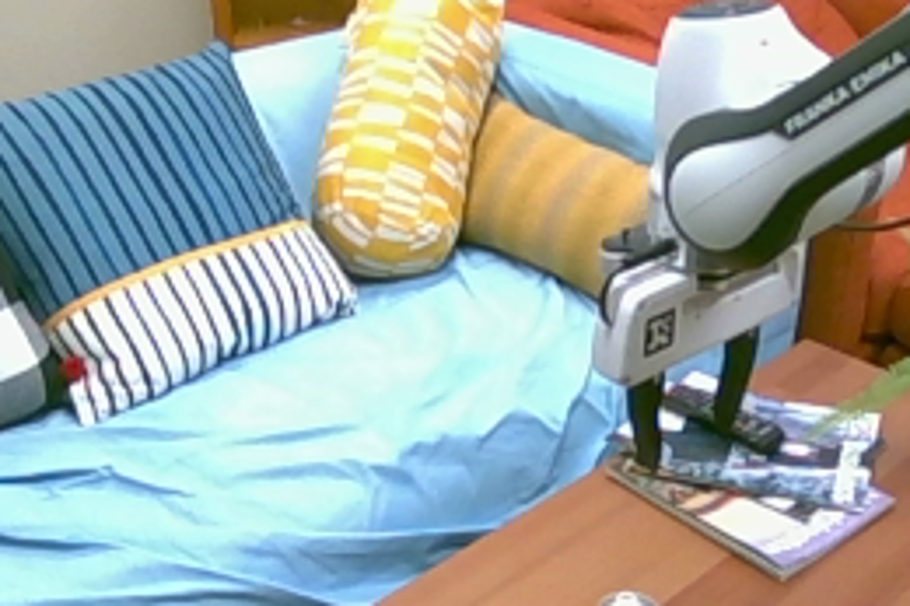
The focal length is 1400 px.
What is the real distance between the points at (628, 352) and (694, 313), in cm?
6.9
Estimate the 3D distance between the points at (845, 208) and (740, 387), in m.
0.257
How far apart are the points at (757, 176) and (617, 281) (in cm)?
17.5
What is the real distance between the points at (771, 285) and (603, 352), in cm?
16.2
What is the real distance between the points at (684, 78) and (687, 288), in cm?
15.2
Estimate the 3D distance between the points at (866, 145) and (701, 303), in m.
0.266
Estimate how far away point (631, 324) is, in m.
0.978
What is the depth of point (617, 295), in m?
0.975
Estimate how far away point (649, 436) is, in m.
1.075
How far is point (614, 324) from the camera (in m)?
0.983
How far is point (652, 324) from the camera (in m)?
0.998
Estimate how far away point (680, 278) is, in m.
0.994
